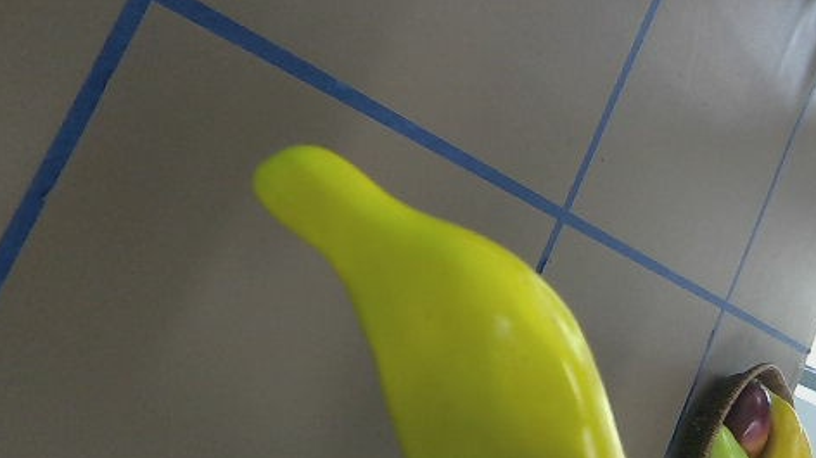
- How wide does the red apple @ (749,415) measure (cm)? Return JSON.
- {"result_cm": 5.4}
- Need to know the nearer one: the woven basket or the banana @ (491,384). Return JSON.
- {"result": "banana"}
- I'd like the distance from the camera to the red apple @ (749,415). Use cm. Return JSON.
- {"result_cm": 94.2}
